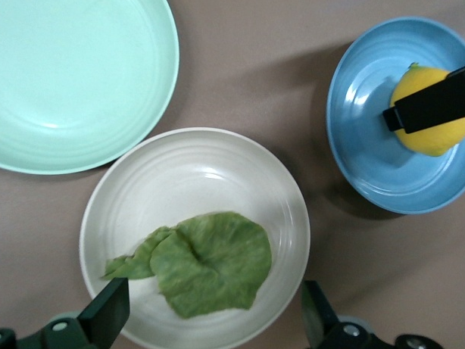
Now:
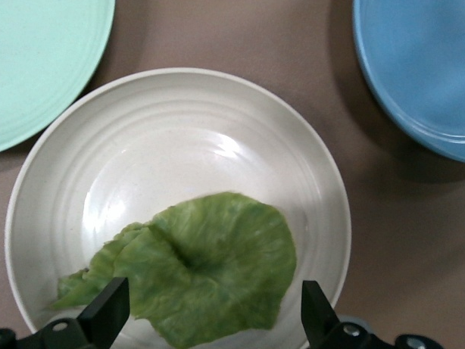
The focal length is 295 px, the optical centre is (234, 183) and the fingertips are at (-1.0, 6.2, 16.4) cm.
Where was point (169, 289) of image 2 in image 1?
[186, 274]
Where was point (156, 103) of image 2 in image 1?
[190, 146]
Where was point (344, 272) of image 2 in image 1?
[302, 274]
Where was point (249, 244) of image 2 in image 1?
[241, 249]
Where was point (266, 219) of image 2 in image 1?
[255, 233]
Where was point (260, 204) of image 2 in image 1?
[251, 222]
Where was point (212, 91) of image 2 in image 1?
[229, 143]
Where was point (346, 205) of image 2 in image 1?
[308, 229]
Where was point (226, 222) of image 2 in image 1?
[227, 232]
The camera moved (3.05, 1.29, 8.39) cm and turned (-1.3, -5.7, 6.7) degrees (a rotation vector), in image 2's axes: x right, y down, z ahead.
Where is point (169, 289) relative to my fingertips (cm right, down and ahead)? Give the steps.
In image 1: (186, 274)
Lens distortion: small
Without the rotation = (186, 274) rotated by (1.3, 5.7, -6.7) degrees = (226, 269)
Shift in x = 226 - 169 = 57 px
Pixels from centre = 226 - 234 = -8 px
Depth = (focal length * move right - pixels from centre * move ahead) / shift = (295 * 3.05 - (-8) * 8.39) / 57 = (899.75 - (-67.12)) / 57 = 966.87 / 57 = 17.0 cm
Right of the camera = (x - centre x) * depth / focal length = (169 - 234) * 17.0 / 295 = -3.7 cm
Down from the camera = (y - centre y) * depth / focal length = (289 - 183) * 17.0 / 295 = 6.1 cm
Offset = (right, down, depth) - fingertips = (-3.7, 6.1, 17.0) - (-1.0, 6.2, 16.4) = (-2.7, -0.1, 0.6) cm
Between the fingers? maybe
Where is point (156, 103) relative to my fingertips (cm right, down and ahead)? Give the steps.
In image 1: (190, 146)
Lens distortion: small
Without the rotation = (190, 146) rotated by (1.3, 5.7, -6.7) degrees = (215, 143)
Shift in x = 215 - 156 = 59 px
Pixels from centre = 215 - 234 = -19 px
Depth = (focal length * move right - pixels from centre * move ahead) / shift = (295 * 3.05 - (-19) * 8.39) / 59 = (899.75 - (-159.41)) / 59 = 1059.16 / 59 = 18.0 cm
Right of the camera = (x - centre x) * depth / focal length = (156 - 234) * 18.0 / 295 = -4.8 cm
Down from the camera = (y - centre y) * depth / focal length = (103 - 183) * 18.0 / 295 = -4.9 cm
Offset = (right, down, depth) - fingertips = (-4.8, -4.9, 18.0) - (-1.0, 6.2, 16.4) = (-3.8, -11.1, 1.6) cm
Between the fingers? no
